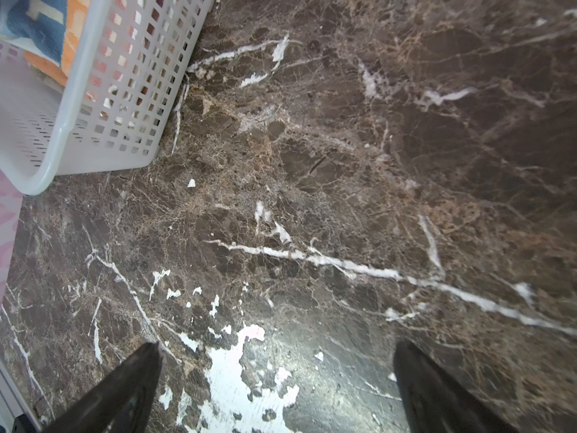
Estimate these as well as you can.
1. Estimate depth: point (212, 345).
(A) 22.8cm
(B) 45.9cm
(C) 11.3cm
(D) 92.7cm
A
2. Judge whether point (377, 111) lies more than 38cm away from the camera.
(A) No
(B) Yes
A
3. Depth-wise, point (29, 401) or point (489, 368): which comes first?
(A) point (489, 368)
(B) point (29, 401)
A
